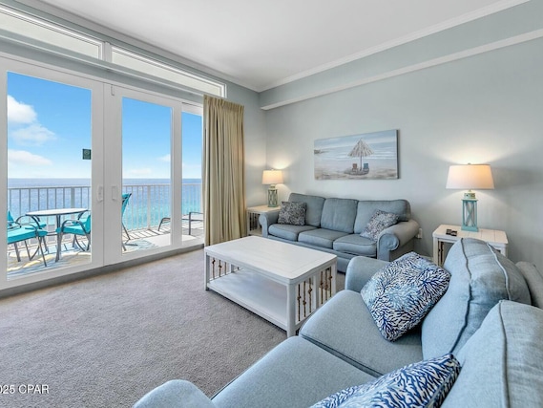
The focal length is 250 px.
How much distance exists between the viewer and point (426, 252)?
3120 millimetres

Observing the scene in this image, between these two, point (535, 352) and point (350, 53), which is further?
point (350, 53)

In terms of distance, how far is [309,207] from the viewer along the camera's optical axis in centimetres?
388

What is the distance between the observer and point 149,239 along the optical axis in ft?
13.0

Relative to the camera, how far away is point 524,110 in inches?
94.1

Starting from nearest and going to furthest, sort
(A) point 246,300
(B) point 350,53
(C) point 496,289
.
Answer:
(C) point 496,289, (A) point 246,300, (B) point 350,53

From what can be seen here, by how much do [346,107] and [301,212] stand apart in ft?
5.67

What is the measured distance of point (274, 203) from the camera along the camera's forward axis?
184 inches

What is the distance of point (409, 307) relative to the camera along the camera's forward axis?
1.11 metres

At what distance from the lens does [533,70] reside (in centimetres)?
232

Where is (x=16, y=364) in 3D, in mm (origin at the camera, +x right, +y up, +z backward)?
(-1586, -1003, -1661)

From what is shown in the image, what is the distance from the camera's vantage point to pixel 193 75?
392 centimetres

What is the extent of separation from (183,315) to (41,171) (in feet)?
7.40

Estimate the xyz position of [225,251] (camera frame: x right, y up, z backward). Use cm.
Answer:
(-43, -46, -244)

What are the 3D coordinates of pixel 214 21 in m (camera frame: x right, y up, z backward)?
(-0.62, 2.00, -2.80)

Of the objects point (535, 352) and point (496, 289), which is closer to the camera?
point (535, 352)

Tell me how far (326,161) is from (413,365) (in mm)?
3588

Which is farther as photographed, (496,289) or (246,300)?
(246,300)

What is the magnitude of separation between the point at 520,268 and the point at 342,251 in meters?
1.84

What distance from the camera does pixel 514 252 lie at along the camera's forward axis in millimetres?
2499

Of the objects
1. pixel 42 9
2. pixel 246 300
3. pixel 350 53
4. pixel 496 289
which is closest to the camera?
pixel 496 289

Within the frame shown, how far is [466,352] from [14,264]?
12.8ft

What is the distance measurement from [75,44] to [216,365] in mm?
3605
